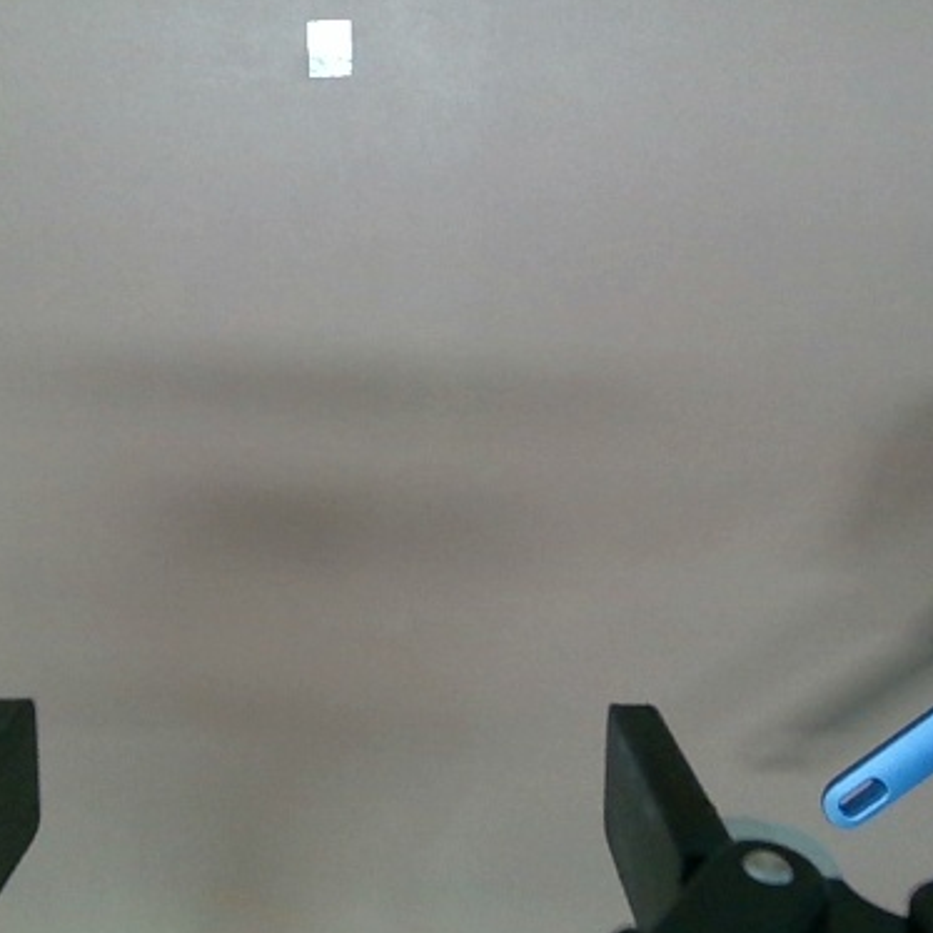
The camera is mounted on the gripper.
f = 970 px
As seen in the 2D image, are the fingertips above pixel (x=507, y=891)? Yes.
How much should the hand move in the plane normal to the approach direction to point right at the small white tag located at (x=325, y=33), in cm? Move 2.5 centimeters left and 20.8 centimeters up.
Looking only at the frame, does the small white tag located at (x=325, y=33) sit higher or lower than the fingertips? The small white tag located at (x=325, y=33) is higher in the frame.
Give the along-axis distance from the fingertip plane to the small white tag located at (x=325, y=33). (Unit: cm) 39.6 centimeters in the pointing direction.
